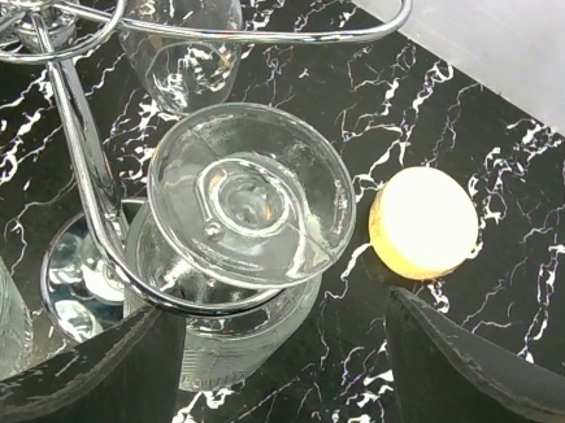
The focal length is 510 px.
**What is the fingertip distance to the yellow disc, in centimeters? Just the number. Answer "null" if you can't see it.**
36

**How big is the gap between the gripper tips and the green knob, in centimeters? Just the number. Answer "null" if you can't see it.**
null

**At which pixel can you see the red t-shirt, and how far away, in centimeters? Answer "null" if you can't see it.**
null

